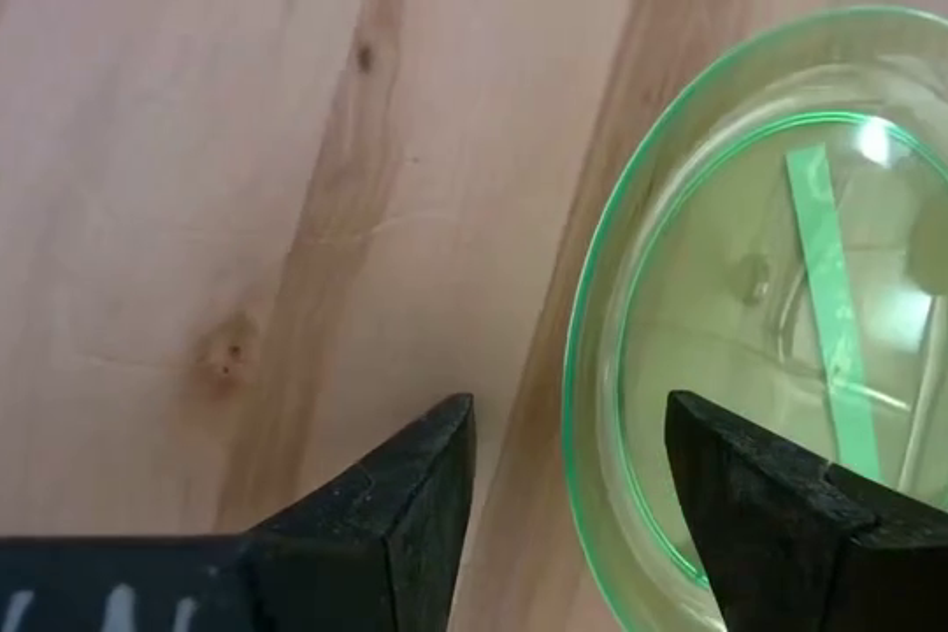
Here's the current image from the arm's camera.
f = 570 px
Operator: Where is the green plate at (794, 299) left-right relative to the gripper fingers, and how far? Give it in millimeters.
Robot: Right by 55 mm.
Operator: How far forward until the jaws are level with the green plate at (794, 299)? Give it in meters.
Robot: 0.03 m.
